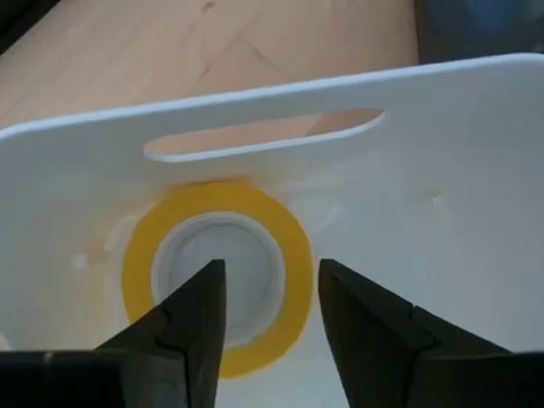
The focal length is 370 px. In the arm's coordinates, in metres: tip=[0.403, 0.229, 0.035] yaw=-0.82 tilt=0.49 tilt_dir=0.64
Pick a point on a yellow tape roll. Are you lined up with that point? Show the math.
Yellow tape roll: pixel (215, 201)
Where the gripper would land: (264, 270)
Gap right in the image ≈ -0.016 m
Gap up in the image ≈ 0.022 m
Image right, in the arm's axes = (cos(yaw), sin(yaw)) = (cos(-0.82), sin(-0.82)) = (0.682, -0.731)
Image up, in the arm's axes = (-sin(yaw), cos(yaw)) = (0.731, 0.682)
Move = gap right × image right + gap up × image up = -0.016 × (0.682, -0.731) + 0.022 × (0.731, 0.682) = (0.005, 0.027) m
Target = tip + move = (0.403, 0.229) + (0.005, 0.027) = (0.408, 0.256) m
Length of the move = √(0.005² + 0.027²) = 0.027 m
Lined up (within 0.02 m)? 0.027 ≥ 0.02, so no
